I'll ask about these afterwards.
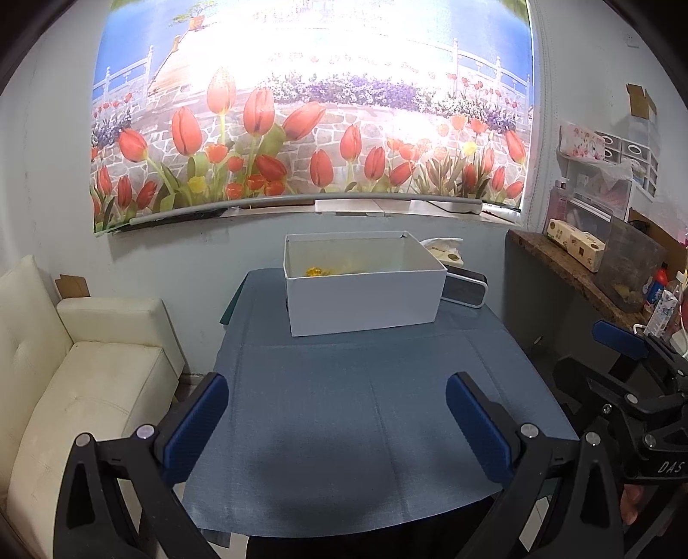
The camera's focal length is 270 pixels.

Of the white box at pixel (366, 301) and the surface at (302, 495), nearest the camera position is the surface at (302, 495).
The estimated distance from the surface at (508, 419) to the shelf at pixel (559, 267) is seventy-five centimetres.
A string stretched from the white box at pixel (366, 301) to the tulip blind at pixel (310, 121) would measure forty-seven centimetres.
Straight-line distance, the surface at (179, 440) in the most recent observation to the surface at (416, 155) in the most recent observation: seventy-eight centimetres.
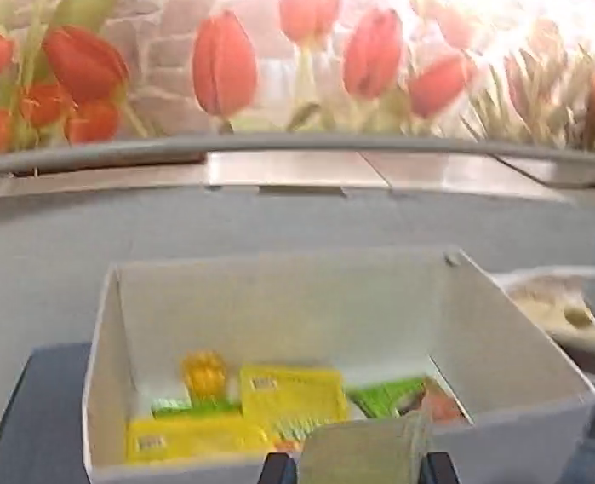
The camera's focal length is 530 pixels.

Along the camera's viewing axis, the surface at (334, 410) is thirty-nine centimetres out.
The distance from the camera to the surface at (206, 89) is forty-eight centimetres.
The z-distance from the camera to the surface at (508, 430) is twenty-five centimetres.
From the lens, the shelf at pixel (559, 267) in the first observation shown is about fifty-five centimetres away.
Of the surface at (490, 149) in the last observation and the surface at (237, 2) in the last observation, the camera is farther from the surface at (490, 149) in the last observation.
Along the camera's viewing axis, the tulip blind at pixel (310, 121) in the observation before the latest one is fifty-five centimetres out.
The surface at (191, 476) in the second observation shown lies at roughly twenty-one centimetres from the camera.
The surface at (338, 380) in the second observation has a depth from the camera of forty-three centimetres.
